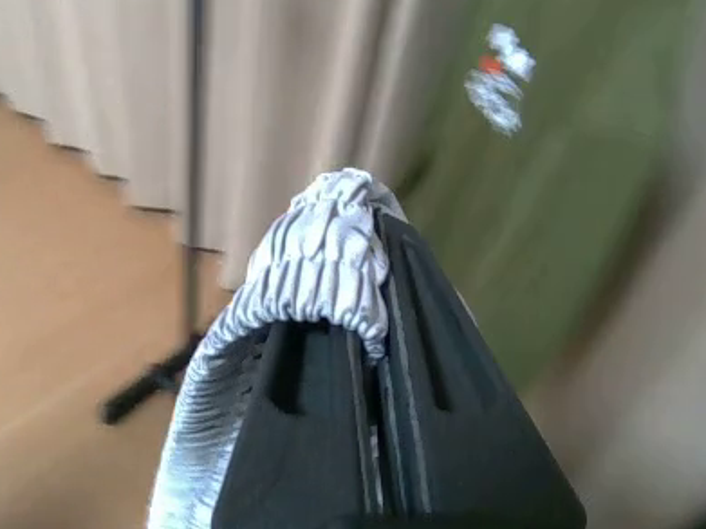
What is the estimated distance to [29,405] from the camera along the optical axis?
98.2 cm

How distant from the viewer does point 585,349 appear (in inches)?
32.37

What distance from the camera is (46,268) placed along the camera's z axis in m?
1.171

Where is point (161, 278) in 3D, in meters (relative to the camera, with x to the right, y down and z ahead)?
(-0.396, 0.031, 1.194)

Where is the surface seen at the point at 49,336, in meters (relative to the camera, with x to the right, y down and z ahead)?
(-0.573, 0.138, 1.074)

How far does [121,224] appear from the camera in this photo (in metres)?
1.267

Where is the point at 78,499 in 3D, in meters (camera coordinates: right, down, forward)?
(-0.432, 0.371, 0.897)

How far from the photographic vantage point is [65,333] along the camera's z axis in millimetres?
1084

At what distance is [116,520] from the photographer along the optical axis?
2.894ft

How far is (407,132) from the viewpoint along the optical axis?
0.782 metres

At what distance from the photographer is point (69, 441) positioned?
0.953m

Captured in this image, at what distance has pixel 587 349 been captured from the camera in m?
0.822
